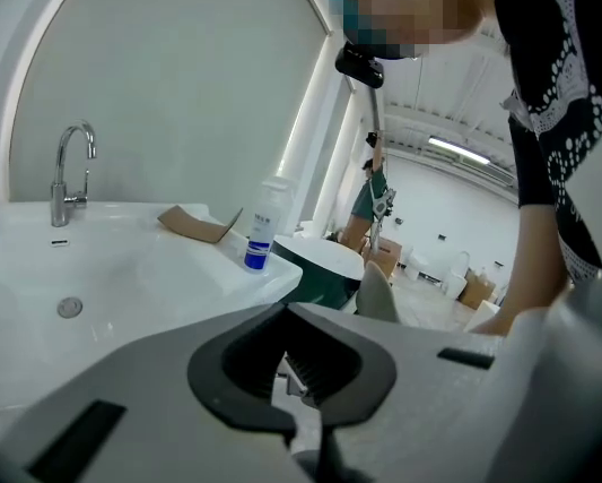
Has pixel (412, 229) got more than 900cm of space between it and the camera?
no
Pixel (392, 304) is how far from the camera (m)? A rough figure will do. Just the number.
0.64
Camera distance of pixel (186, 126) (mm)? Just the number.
568
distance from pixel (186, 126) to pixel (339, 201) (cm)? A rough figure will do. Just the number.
289
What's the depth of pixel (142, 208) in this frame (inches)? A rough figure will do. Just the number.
16
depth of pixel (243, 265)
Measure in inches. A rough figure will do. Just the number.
17
